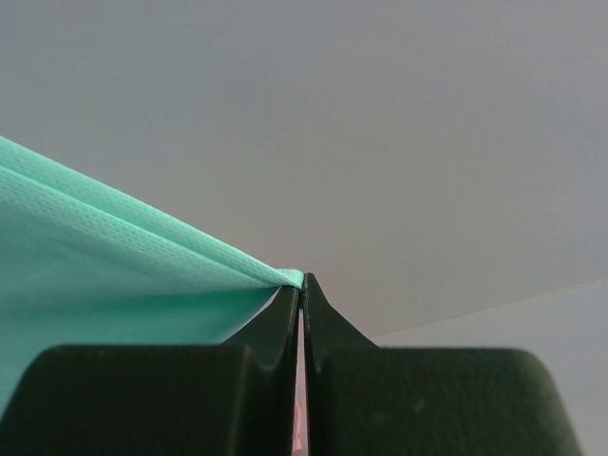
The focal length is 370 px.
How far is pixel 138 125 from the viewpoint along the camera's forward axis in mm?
416

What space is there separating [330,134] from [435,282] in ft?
0.900

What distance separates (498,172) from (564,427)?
1.427ft

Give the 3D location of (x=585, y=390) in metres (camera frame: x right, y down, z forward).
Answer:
(0.330, 0.186, 0.432)

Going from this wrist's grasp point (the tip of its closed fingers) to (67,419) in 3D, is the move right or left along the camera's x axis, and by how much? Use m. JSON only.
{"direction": "left", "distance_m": 0.018}

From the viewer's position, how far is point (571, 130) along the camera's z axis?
37.1cm

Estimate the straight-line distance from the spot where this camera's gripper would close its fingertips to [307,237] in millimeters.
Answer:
355

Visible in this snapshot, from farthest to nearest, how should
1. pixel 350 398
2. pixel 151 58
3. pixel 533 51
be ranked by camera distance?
pixel 151 58, pixel 533 51, pixel 350 398

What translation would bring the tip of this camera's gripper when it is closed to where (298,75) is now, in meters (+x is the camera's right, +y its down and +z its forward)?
(-0.004, -0.172, 0.213)

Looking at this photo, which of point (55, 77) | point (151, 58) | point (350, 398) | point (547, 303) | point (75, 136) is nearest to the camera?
point (350, 398)

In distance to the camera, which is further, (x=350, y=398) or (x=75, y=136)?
(x=75, y=136)

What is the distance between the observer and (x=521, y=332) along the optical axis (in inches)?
20.04

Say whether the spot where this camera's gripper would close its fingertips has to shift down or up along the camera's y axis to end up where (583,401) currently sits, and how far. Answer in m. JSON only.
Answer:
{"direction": "down", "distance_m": 0.177}

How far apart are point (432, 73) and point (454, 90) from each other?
0.029 meters

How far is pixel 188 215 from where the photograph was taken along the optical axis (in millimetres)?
499

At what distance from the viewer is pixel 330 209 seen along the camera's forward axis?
467 mm

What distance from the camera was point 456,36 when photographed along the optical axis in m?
0.326

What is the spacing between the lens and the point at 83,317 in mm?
165

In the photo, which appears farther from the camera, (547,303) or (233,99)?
(547,303)

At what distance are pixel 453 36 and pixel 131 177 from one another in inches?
15.33

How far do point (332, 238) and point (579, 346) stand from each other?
338 millimetres

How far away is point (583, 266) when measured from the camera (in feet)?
1.586

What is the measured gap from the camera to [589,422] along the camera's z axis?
1.357ft

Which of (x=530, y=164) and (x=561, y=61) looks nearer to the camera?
(x=561, y=61)

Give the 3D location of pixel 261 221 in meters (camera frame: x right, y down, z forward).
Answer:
(-0.056, -0.014, 0.493)

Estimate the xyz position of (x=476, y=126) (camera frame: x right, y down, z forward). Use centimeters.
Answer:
(17.6, -10.8, 38.0)

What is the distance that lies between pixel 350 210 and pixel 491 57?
0.216 m
